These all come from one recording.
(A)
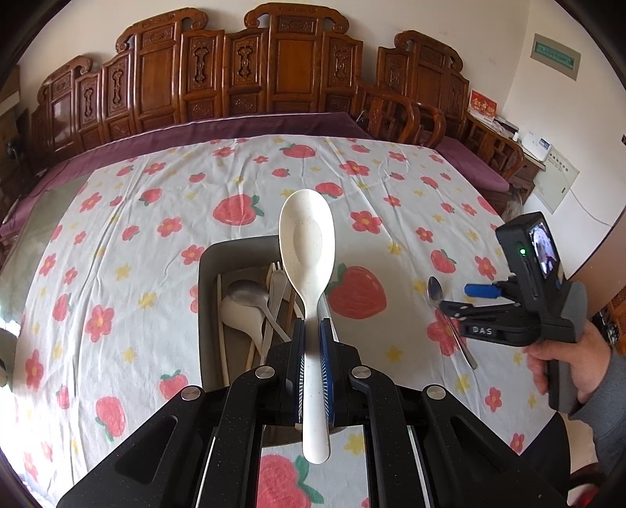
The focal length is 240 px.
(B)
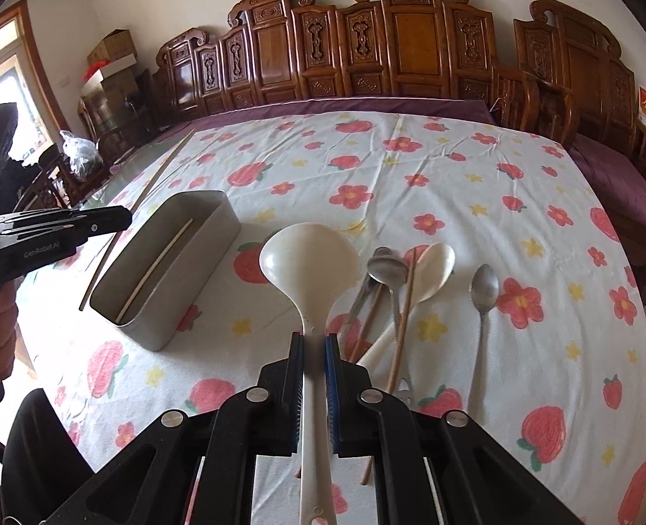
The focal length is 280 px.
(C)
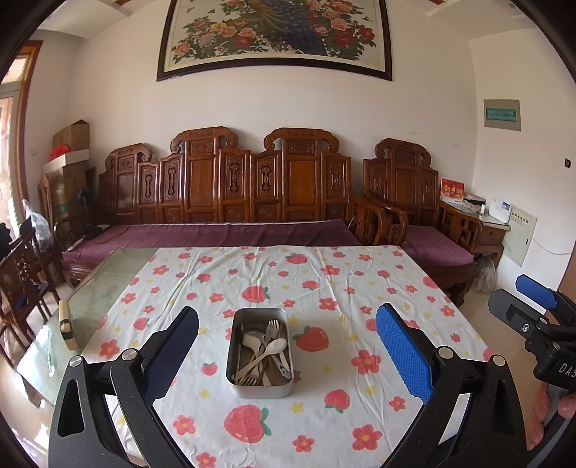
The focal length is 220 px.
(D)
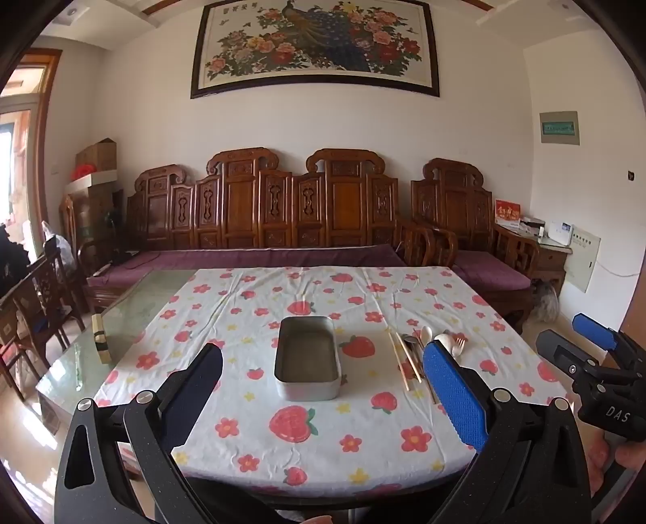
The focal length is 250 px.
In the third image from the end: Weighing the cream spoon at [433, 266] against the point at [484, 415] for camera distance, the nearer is the point at [484, 415].
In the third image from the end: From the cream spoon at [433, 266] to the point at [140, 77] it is 236 cm.
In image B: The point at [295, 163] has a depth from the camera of 45 cm.
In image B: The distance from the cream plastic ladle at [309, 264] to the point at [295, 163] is 36 cm.
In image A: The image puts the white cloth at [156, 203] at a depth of 36 cm.
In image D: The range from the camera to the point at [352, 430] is 36 cm.
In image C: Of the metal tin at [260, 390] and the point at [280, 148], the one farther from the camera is the point at [280, 148].
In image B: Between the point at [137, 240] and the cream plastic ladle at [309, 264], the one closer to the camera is the cream plastic ladle at [309, 264].
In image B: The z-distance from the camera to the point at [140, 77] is 139 cm.
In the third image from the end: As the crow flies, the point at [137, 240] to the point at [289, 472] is 33 cm.
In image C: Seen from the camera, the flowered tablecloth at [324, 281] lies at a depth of 70 cm.
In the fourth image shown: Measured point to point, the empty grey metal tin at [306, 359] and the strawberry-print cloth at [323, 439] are 20 cm apart.
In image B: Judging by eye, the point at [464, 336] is 20 cm from the camera.
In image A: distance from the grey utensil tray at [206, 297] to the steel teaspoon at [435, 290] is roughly 30 cm
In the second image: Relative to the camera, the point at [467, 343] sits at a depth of 20 cm.
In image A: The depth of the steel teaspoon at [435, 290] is 31 cm.
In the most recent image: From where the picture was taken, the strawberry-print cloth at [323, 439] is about 34 cm away.
